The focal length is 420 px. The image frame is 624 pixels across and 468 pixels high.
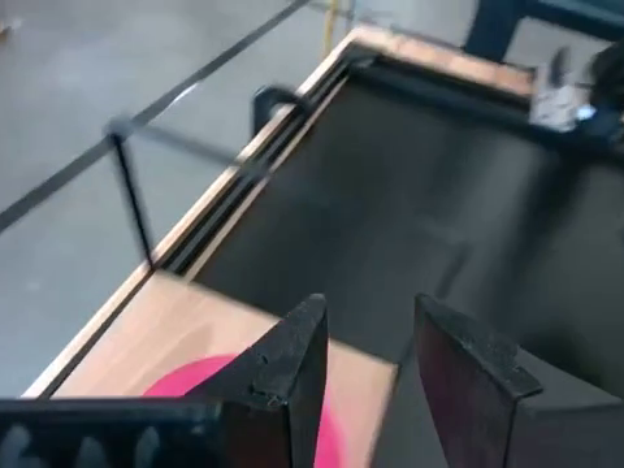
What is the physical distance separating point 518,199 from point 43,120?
1967 mm

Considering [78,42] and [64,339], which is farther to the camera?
[78,42]

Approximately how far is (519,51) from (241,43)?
1.881 meters

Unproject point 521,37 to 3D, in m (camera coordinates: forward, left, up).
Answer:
(0.838, -0.430, 0.404)

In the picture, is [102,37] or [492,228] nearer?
[492,228]

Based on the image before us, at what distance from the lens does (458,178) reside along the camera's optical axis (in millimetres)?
497

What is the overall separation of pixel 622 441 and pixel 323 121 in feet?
1.774

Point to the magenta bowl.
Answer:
[195, 381]

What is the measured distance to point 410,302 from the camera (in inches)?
15.03

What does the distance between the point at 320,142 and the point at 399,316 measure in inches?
9.86

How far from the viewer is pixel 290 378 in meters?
0.063

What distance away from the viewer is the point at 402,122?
562 mm

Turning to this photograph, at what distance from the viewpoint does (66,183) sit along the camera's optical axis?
1.591m

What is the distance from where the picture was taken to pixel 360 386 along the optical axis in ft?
0.921

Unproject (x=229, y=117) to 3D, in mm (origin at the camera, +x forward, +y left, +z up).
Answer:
(1934, 372, 527)

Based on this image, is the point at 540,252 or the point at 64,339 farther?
the point at 64,339

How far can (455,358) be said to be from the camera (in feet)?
0.249

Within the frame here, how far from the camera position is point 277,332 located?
8.1 centimetres
